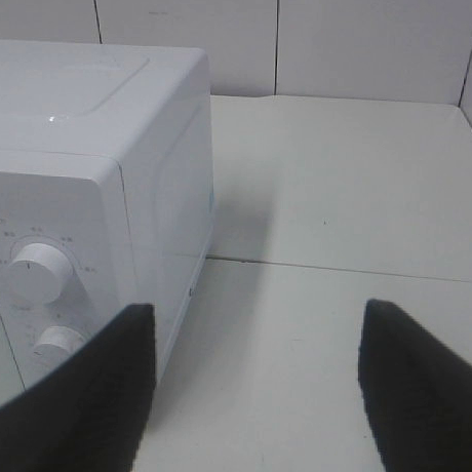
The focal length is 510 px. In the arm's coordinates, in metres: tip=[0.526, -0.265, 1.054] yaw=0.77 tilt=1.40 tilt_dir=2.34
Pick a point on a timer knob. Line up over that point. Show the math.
Timer knob: pixel (40, 274)
Spot straight below the gripper: below the image
Error right in the image ≈ -0.126 m
Error up in the image ≈ 0.166 m
Image right, in the arm's axes = (cos(yaw), sin(yaw)) = (cos(0.77), sin(0.77)) = (0.718, 0.696)
Image up, in the arm's axes = (-sin(yaw), cos(yaw)) = (-0.696, 0.718)
Move = error right * image right + error up * image up = -0.126 * (0.718, 0.696) + 0.166 * (-0.696, 0.718) = (-0.206, 0.031) m
Goal = tip + move = (0.526, -0.265) + (-0.206, 0.031) = (0.320, -0.234) m
Distance to move = sqrt((-0.206)^2 + 0.031^2) = 0.208 m
Already lined up (within 0.02 m)? 0.208 >= 0.02, so no
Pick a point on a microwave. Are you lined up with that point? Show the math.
Microwave: pixel (72, 197)
Spot straight below the gripper: below the image
Error right in the image ≈ -0.103 m
Error up in the image ≈ 0.178 m
Image right, in the arm's axes = (cos(yaw), sin(yaw)) = (cos(0.77), sin(0.77)) = (0.718, 0.696)
Image up, in the arm's axes = (-sin(yaw), cos(yaw)) = (-0.696, 0.718)
Move = error right * image right + error up * image up = -0.103 * (0.718, 0.696) + 0.178 * (-0.696, 0.718) = (-0.198, 0.056) m
Goal = tip + move = (0.526, -0.265) + (-0.198, 0.056) = (0.328, -0.209) m
Distance to move = sqrt((-0.198)^2 + 0.056^2) = 0.206 m
Lined up (within 0.02 m)? 0.206 >= 0.02, so no
